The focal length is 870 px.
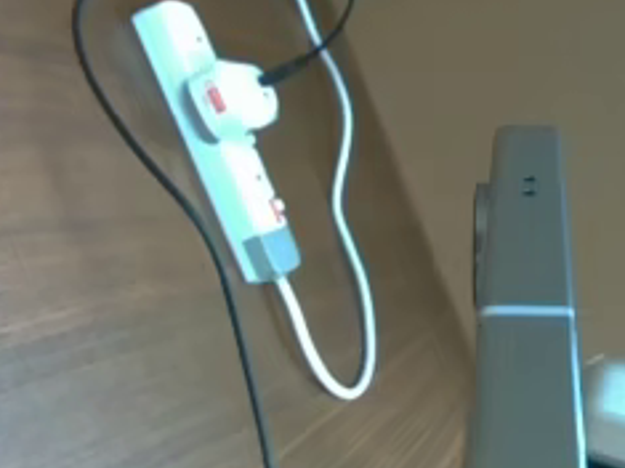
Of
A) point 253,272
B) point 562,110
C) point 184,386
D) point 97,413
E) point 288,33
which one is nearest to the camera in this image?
point 97,413

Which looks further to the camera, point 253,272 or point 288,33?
point 288,33

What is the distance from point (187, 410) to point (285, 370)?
119 mm

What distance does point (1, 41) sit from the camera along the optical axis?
50.9 centimetres

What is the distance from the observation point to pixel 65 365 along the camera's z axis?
1.496 feet

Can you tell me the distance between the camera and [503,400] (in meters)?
0.077

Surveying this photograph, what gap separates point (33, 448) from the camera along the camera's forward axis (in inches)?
16.51

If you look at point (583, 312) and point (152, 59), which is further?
point (583, 312)

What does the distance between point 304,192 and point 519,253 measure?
0.668m

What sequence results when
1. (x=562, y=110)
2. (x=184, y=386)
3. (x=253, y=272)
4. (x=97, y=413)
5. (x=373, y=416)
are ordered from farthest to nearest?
1. (x=562, y=110)
2. (x=373, y=416)
3. (x=253, y=272)
4. (x=184, y=386)
5. (x=97, y=413)

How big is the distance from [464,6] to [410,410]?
46.0 cm

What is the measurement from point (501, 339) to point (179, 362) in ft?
1.507

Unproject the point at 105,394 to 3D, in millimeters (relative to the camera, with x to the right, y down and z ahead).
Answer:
(-101, 82, 471)

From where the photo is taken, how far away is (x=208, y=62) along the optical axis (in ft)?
2.116

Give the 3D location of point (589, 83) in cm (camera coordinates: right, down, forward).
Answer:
(30.2, -16.7, 91.4)

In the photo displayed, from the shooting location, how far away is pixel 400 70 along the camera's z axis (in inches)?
39.49

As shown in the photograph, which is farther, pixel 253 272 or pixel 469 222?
pixel 469 222

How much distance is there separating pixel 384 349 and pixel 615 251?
1.028 feet

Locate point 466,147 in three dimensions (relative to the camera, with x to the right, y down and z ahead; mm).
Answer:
(177, -99, 980)

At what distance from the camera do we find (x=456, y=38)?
0.971 metres

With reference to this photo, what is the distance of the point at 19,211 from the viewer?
473mm

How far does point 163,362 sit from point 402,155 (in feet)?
1.814

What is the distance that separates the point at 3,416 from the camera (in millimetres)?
413
